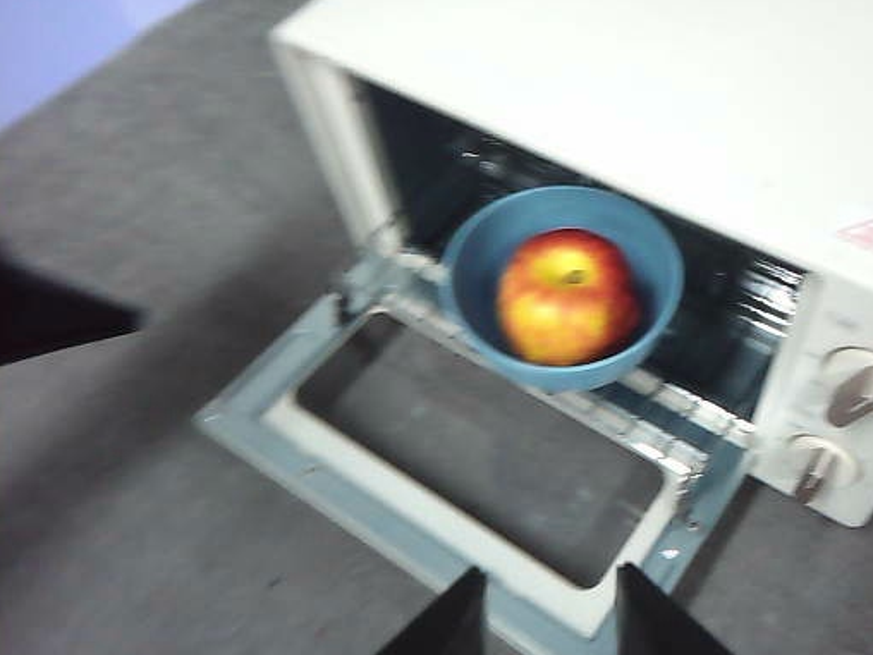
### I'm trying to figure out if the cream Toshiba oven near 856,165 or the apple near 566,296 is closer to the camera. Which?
The cream Toshiba oven.

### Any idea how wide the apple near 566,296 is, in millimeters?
About 68 millimeters.

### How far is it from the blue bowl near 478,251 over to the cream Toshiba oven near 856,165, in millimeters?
About 191 millimeters.

